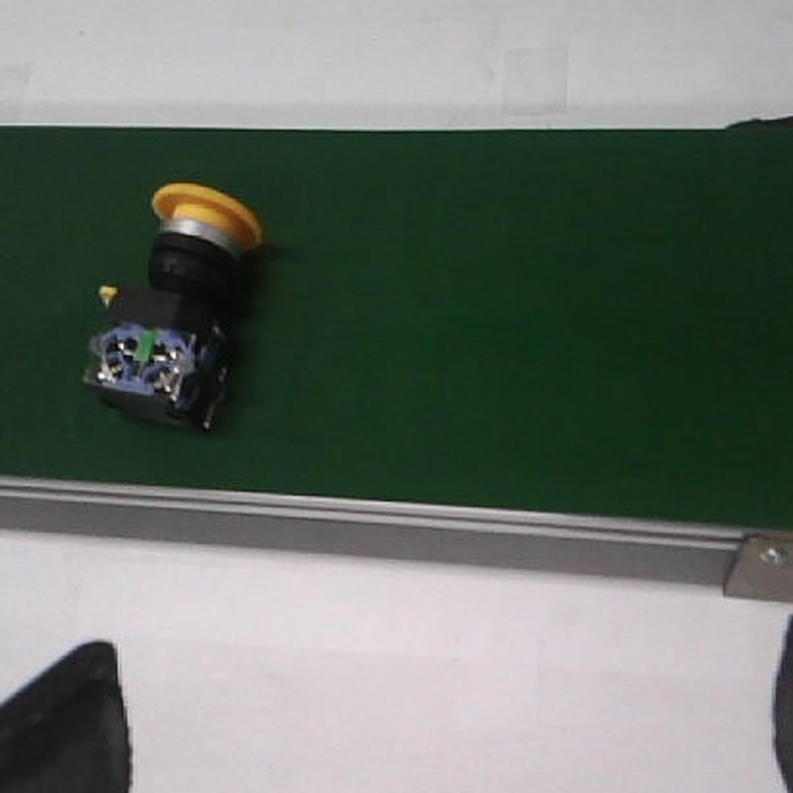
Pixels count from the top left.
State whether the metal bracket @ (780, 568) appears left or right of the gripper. Right, judging by the image.
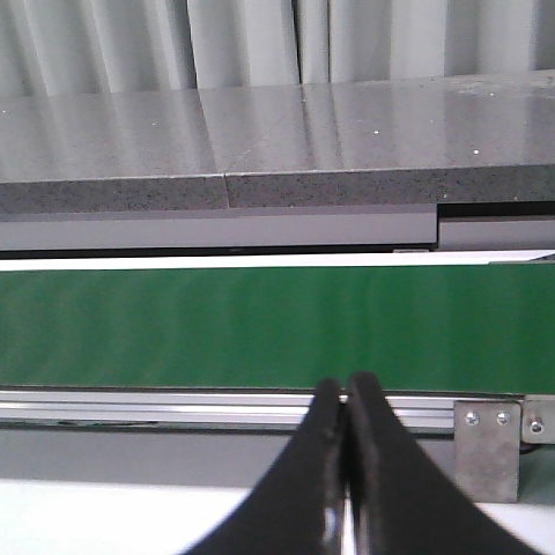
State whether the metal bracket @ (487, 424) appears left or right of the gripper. Right, judging by the image.
